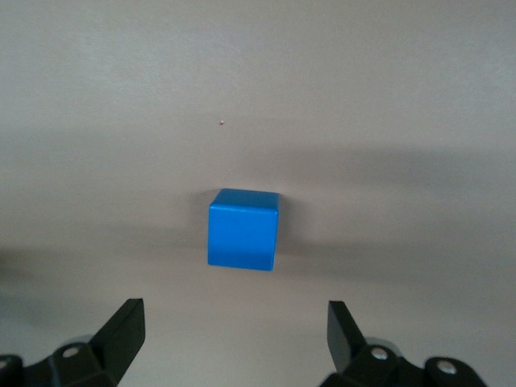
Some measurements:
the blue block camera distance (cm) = 22.8
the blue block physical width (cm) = 5.0
